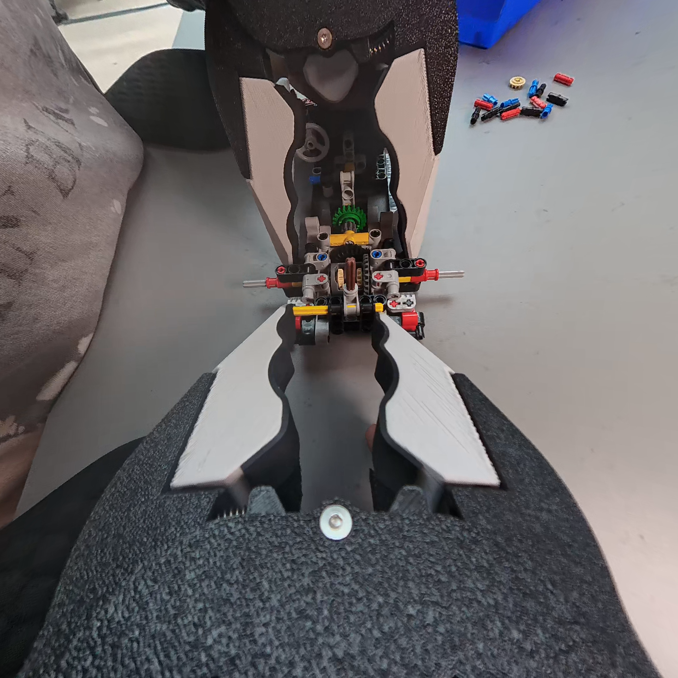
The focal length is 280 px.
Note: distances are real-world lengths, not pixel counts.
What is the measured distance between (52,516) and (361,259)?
0.20 m

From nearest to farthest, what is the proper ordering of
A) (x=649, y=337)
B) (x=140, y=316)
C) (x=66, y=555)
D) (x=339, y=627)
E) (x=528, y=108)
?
(x=339, y=627), (x=66, y=555), (x=649, y=337), (x=140, y=316), (x=528, y=108)

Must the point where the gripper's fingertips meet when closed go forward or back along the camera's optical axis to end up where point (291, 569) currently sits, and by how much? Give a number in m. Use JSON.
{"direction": "back", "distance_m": 0.107}

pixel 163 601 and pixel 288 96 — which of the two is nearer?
pixel 163 601

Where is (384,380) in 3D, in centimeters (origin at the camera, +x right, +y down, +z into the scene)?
(1.7, 1.6, 10.8)

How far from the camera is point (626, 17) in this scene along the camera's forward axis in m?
0.28

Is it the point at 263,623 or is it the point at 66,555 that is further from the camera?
the point at 66,555

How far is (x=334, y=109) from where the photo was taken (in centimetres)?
16.7

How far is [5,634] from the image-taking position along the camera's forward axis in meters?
0.12

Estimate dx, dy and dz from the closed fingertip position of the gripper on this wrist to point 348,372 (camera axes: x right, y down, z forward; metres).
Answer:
(0.006, 0.035, 0.017)

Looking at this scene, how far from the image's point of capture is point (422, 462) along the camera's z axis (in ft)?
0.22

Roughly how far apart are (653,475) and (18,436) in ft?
1.13

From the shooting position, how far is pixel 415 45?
11.8cm

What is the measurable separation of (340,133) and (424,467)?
21.1cm

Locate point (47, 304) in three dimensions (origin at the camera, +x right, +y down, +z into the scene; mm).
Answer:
(-175, -21, 171)

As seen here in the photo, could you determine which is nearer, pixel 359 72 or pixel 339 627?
pixel 339 627

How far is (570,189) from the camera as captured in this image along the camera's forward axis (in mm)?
204

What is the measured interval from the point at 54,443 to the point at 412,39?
0.28 meters

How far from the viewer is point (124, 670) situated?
0.04m

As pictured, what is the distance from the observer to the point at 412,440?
0.07 meters

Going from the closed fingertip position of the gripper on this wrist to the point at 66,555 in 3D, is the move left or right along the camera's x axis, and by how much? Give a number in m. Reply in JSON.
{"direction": "left", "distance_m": 0.123}

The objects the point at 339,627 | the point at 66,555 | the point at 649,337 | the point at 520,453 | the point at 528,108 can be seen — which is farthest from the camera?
the point at 528,108

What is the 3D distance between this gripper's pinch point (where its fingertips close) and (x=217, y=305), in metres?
0.10

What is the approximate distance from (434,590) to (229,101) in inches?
7.28

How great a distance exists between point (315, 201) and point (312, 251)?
0.05 metres

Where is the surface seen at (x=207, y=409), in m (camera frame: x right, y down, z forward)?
(-0.037, 0.020, 0.079)

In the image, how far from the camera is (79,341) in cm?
19.0
